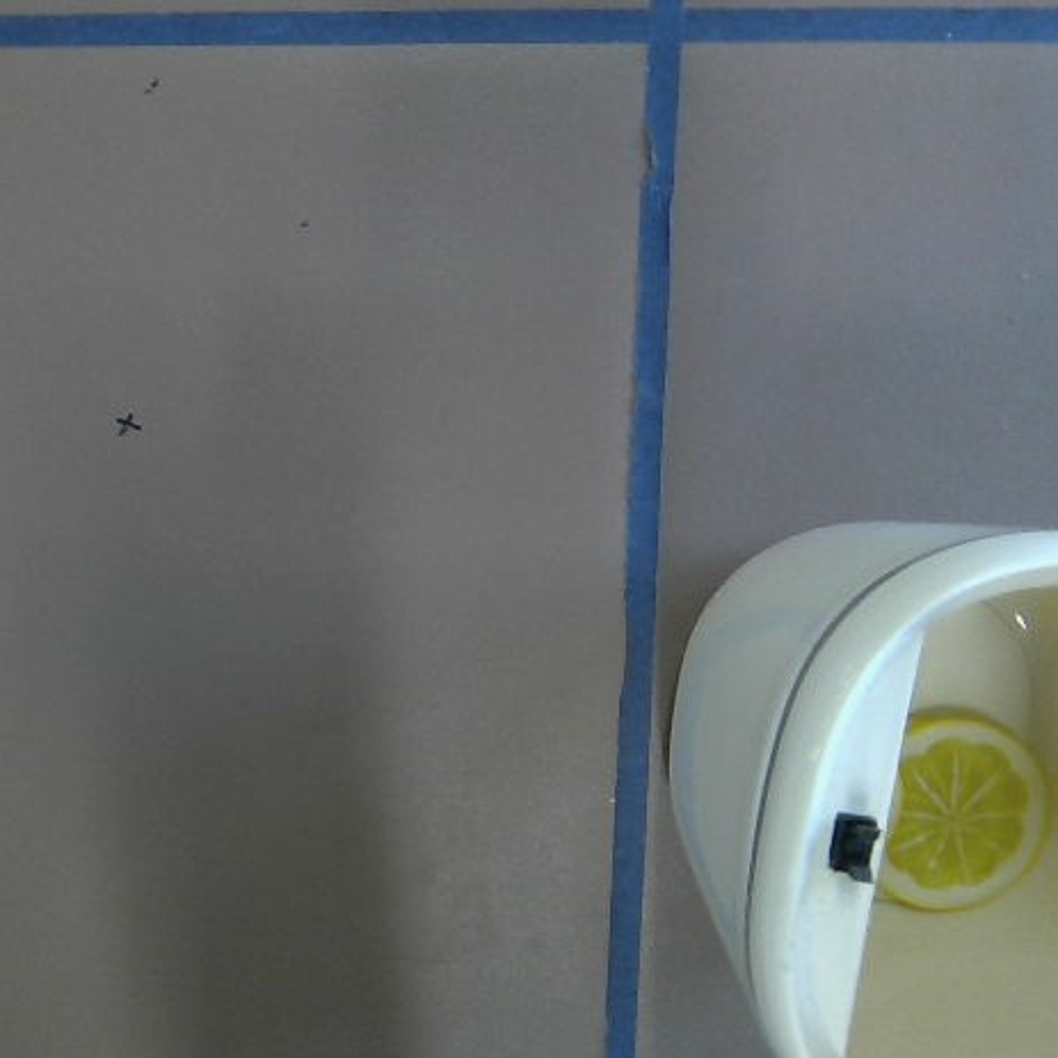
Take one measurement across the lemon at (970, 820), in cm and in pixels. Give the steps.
Actual size ≈ 6.0 cm
Edges: (954, 910), (988, 721)
Size in the image = √((988 - 954)² + (910 - 721)²) = 192 px
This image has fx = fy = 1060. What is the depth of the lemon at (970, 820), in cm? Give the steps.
Distance = focal length × actual size / size in the image = 1060 × 6.0 / 192 = 33.1 cm
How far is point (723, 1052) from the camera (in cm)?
34.5
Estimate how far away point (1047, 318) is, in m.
0.322
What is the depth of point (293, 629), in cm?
34.4
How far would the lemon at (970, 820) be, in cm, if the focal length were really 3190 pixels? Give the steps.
Distance = focal length × actual size / size in the image = 3190 × 6.0 / 192 = 99.7 cm
